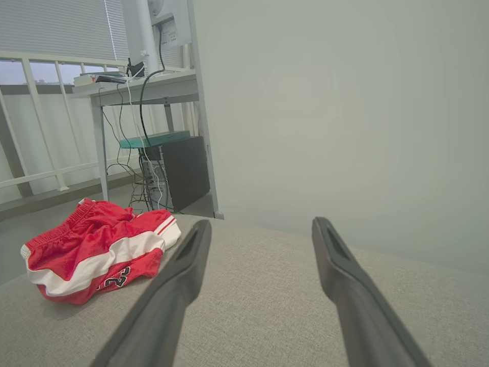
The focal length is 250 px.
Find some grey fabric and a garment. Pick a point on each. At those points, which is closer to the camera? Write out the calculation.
Grey fabric: pixel (483, 321), depth ≈ 26.5 cm
Garment: pixel (103, 250), depth ≈ 36.7 cm
Depths: 26.5 < 36.7
Answer: grey fabric
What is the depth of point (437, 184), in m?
0.56
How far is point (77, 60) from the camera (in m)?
1.93
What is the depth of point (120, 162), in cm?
230.4
